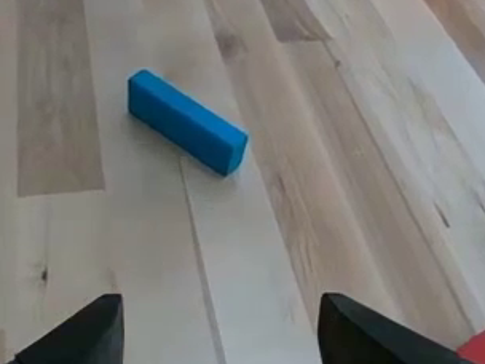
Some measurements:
### Actual length of the blue block at (x=160, y=106), please.
78 millimeters.

### gripper aperture needed for the blue block at (x=160, y=106)?
26 millimeters.

### Find the depth of the blue block at (x=160, y=106).
288 millimeters.

